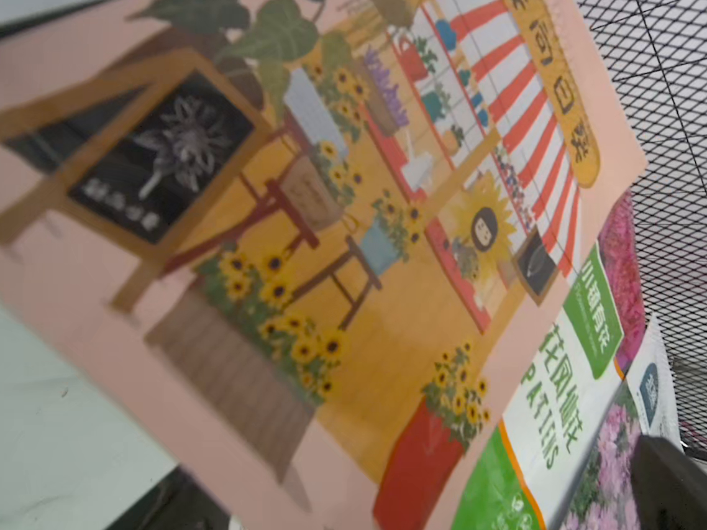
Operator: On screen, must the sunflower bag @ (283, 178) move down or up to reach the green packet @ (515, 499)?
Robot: down
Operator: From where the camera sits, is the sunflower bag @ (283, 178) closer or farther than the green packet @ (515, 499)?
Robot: closer
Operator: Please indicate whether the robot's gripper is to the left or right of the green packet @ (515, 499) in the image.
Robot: left
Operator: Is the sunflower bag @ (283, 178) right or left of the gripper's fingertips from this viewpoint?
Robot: left
